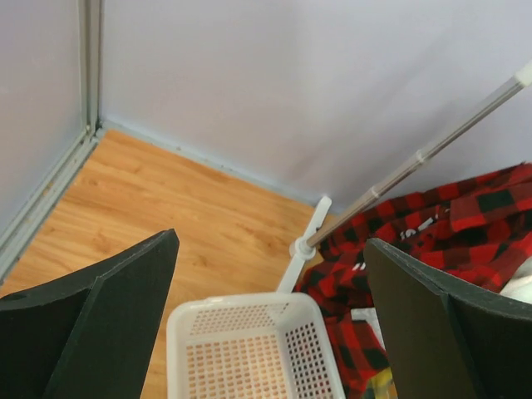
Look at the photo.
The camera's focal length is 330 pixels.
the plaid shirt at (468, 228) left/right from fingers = 0.266 meters right
